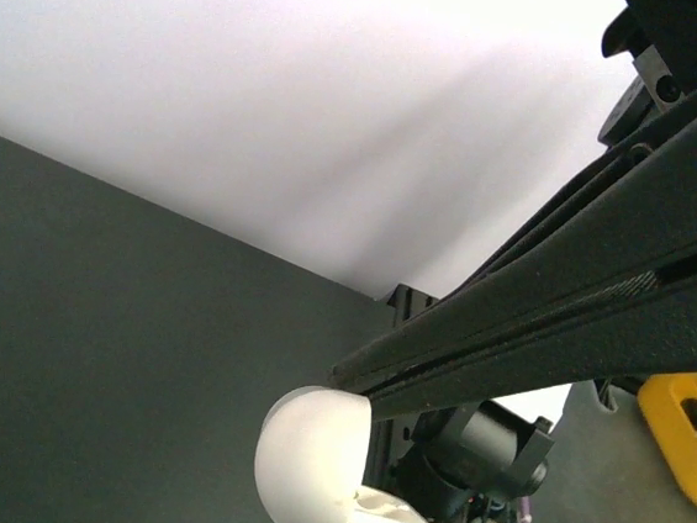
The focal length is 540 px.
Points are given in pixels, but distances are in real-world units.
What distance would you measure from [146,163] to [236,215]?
139mm

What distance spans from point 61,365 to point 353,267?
0.403 meters

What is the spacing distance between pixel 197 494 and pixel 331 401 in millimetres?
379

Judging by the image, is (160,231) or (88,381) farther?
(160,231)

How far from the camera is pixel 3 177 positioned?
60.2 cm

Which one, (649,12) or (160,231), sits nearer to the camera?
(649,12)

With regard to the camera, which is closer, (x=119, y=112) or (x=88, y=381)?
(x=88, y=381)

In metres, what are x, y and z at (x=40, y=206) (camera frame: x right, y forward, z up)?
(-0.354, 0.587, 0.063)

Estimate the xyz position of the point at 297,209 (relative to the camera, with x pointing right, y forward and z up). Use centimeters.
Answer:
(-6.8, 70.8, 6.9)

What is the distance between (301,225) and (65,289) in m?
0.311

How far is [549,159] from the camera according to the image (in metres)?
0.631

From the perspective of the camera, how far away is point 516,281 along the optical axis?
0.253 ft

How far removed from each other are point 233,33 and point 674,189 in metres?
0.617

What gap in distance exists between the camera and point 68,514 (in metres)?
0.356

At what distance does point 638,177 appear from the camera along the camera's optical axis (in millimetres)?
68

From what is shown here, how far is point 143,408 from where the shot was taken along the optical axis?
443 mm

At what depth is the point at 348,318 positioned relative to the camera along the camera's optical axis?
0.646 meters

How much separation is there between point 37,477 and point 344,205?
1.500 feet

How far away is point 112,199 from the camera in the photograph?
2.129 ft

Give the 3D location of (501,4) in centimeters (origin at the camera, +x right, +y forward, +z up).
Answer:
(15.3, 55.4, 26.0)

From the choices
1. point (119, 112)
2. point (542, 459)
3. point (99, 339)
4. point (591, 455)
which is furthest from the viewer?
point (119, 112)

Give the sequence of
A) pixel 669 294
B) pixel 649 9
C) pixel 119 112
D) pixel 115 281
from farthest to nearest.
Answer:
pixel 119 112, pixel 115 281, pixel 649 9, pixel 669 294

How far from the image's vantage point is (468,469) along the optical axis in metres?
0.381
